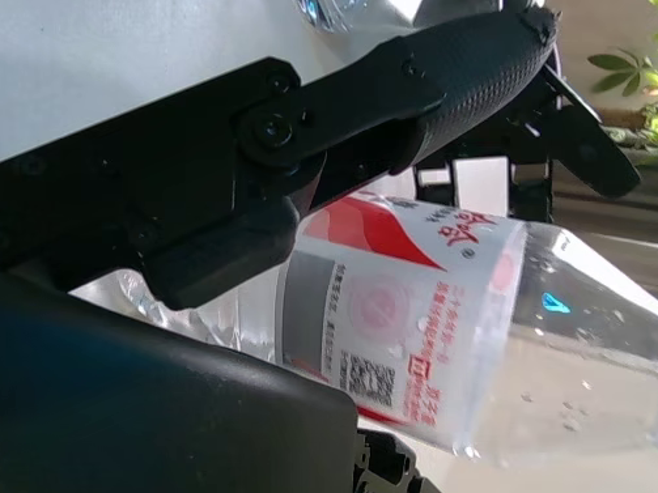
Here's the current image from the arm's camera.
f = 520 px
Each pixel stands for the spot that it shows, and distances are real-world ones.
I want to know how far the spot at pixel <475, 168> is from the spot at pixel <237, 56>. 194 mm.
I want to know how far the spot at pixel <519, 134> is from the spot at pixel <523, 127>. 7 mm.
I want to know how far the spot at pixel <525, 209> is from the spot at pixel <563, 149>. 75 mm.
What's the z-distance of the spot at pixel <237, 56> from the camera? 177 mm.
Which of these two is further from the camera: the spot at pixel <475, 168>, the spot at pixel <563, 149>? The spot at pixel <475, 168>.
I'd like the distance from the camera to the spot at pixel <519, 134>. 272 mm.
